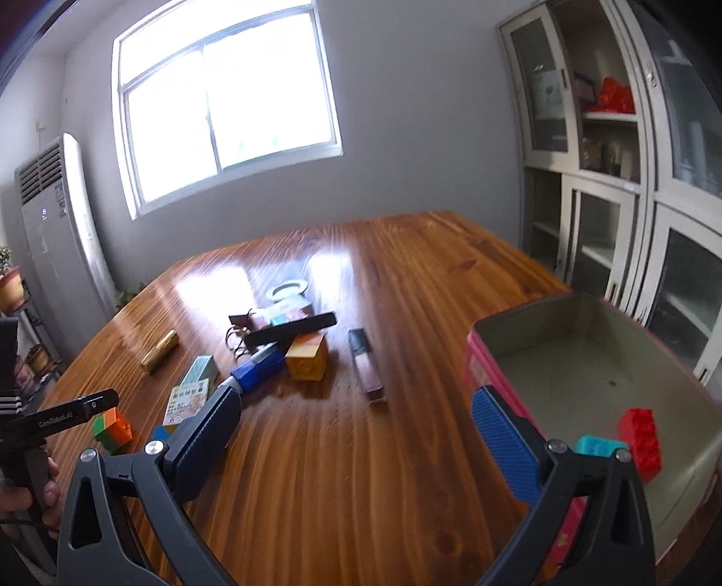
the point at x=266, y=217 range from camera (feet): 4
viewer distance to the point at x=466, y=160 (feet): 4
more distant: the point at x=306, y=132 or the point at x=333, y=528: point at x=306, y=132
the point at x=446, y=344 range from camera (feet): 1
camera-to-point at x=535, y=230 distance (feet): 4
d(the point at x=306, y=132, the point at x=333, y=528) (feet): 5
